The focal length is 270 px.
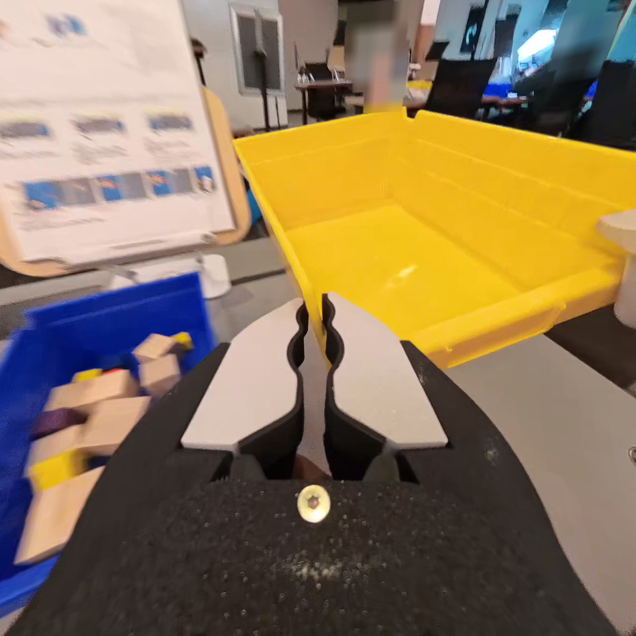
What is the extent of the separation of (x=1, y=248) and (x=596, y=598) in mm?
734

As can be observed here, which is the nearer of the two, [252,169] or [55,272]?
[252,169]

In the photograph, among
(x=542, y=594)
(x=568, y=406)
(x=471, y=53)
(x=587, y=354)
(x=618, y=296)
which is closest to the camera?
(x=542, y=594)

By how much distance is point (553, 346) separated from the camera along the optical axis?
40.8 cm

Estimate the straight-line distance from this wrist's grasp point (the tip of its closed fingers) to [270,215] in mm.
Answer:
67

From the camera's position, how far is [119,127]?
1.226 ft

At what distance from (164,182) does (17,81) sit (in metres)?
0.186

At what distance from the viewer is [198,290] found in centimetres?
40.8

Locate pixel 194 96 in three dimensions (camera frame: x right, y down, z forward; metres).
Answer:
(-0.182, -0.328, 0.395)

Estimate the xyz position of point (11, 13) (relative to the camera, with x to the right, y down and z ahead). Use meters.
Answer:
(-0.376, -0.373, 0.327)

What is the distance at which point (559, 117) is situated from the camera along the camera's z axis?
8.423 ft

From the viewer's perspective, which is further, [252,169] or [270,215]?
[252,169]

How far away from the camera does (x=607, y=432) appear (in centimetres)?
31.2

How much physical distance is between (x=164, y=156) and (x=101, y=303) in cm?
23.2

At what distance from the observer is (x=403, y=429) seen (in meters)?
0.066

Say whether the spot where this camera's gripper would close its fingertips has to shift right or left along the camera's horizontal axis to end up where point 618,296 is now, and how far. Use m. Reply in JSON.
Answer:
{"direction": "right", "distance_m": 0.185}

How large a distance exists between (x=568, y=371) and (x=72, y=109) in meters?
0.765

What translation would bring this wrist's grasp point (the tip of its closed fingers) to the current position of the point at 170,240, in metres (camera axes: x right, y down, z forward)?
(-0.221, -0.107, 0.259)

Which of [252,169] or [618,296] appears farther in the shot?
[252,169]

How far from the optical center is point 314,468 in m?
0.289

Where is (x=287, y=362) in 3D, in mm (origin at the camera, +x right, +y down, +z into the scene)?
(-10, 14, 86)

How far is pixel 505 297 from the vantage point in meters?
0.232

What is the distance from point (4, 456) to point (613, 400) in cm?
67.4

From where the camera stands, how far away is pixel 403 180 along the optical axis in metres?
0.343

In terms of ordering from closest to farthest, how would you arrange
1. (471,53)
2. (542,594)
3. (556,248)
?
1. (542,594)
2. (556,248)
3. (471,53)

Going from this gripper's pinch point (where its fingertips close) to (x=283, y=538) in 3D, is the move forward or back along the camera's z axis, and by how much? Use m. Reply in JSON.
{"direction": "back", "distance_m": 0.099}

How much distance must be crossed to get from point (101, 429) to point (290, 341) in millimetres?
294
